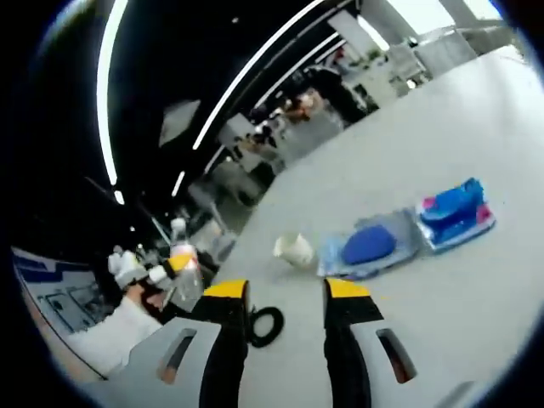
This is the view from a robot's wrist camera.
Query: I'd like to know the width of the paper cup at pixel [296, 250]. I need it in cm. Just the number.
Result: 6.4
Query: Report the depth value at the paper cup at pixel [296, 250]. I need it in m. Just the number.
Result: 0.355
